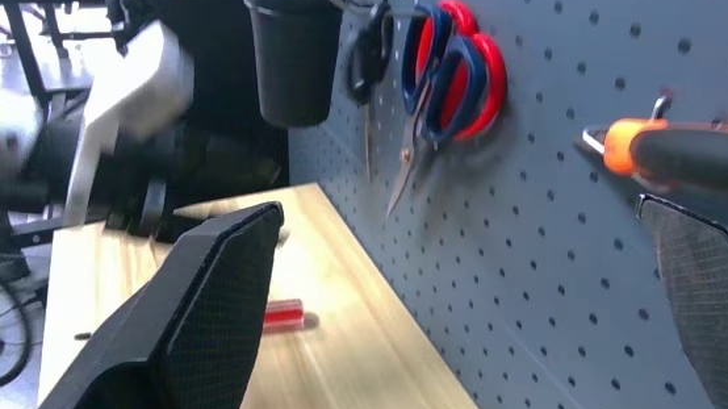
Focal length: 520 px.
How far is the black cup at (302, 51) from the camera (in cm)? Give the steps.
Real size ~ 6.9 cm
Endpoints: (255, 48), (337, 54)
Size in pixels = sqrt((337 - 255)**2 + (54 - 48)**2) = 82 px
Distance = focal length * real size / size in pixels = 520 * 6.9 / 82 = 43.8 cm
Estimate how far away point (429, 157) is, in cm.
40.1
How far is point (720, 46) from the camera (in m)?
0.195
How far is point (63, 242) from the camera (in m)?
0.536
